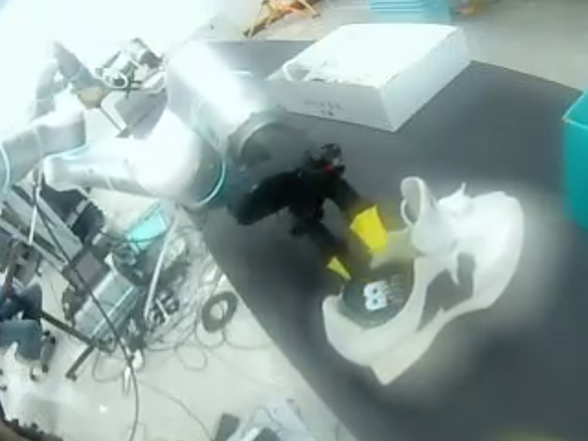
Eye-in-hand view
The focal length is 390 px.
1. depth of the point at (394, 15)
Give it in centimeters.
260.5cm from the camera.
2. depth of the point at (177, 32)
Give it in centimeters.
421.3cm from the camera.
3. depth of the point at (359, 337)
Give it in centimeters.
36.6cm from the camera.
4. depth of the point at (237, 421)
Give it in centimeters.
130.7cm from the camera.
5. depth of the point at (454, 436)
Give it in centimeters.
32.7cm from the camera.
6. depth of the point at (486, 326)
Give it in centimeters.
38.9cm from the camera.
